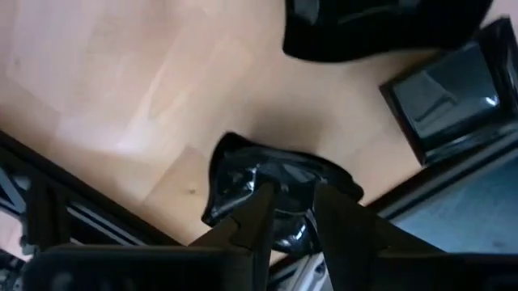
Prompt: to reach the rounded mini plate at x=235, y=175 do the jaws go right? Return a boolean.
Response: False

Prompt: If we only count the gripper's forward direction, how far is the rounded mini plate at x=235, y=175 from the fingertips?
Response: 7 centimeters

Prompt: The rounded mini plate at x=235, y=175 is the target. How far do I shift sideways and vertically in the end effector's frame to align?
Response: Left 3 centimeters, then down 3 centimeters

